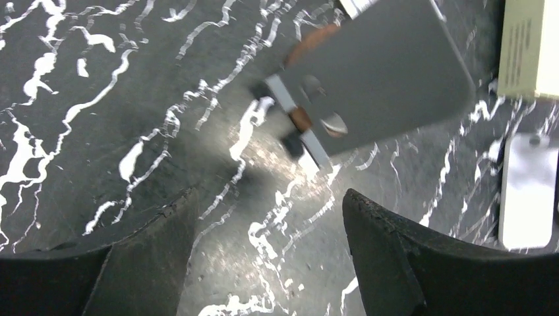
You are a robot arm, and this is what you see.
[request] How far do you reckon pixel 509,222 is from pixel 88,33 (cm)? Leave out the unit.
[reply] 38.3
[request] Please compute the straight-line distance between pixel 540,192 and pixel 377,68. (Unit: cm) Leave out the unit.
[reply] 26.6
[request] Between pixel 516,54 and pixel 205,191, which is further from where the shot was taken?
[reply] pixel 516,54
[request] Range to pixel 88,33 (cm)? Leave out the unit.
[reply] 17.5
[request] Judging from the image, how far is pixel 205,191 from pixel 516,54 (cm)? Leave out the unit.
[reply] 28.9
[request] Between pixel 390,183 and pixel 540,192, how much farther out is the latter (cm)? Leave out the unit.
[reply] 4.0
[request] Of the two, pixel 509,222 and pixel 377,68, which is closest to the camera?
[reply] pixel 377,68
